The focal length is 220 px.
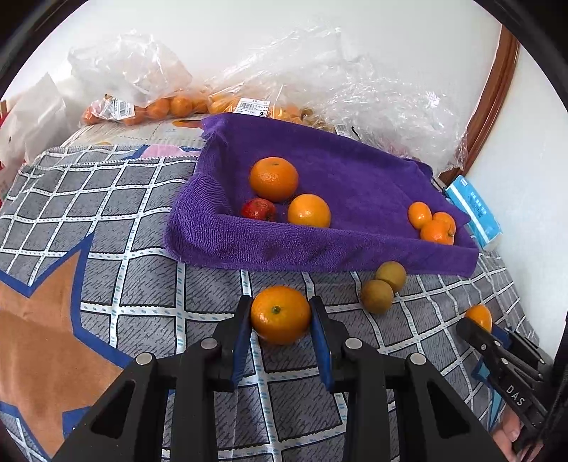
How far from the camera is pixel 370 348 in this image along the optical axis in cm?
7.2

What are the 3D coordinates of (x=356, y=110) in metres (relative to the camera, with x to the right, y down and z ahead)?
(0.129, -0.231, 0.301)

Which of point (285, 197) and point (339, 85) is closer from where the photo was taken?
point (285, 197)

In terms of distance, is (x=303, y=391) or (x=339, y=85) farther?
(x=339, y=85)

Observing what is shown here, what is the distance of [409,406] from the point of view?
47 mm

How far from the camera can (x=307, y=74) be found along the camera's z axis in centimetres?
29.5

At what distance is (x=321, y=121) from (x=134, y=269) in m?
0.332

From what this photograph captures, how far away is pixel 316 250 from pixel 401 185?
263 millimetres

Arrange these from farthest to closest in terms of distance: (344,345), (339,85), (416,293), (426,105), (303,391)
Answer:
(339,85) → (426,105) → (416,293) → (303,391) → (344,345)

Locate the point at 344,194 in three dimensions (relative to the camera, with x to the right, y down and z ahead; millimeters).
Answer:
(72, -58, 231)

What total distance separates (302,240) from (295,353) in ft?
0.215

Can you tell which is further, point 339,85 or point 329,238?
point 339,85

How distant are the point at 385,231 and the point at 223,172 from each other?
0.550 feet

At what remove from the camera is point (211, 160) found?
14.7 cm

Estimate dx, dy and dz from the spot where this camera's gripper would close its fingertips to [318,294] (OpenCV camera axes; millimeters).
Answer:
(26, -3, 12)

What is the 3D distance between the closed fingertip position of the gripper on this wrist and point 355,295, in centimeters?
5.9

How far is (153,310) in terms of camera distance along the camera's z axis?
102 millimetres

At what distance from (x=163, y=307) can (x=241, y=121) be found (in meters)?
0.226

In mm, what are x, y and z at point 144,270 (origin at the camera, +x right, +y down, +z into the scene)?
(-82, 14, 113)

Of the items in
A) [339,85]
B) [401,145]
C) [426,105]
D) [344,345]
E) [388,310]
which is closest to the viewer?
[344,345]

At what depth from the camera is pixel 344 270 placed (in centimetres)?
15.6

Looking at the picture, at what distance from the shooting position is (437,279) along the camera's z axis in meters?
0.194

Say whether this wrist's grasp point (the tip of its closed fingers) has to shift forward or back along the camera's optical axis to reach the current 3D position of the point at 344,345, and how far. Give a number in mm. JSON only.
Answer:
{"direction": "back", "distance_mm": 55}

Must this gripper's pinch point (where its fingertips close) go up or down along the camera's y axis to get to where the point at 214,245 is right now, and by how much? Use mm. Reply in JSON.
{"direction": "up", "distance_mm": 36}

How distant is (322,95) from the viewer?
32.0 cm

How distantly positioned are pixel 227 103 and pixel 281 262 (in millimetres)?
309

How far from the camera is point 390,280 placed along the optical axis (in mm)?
146
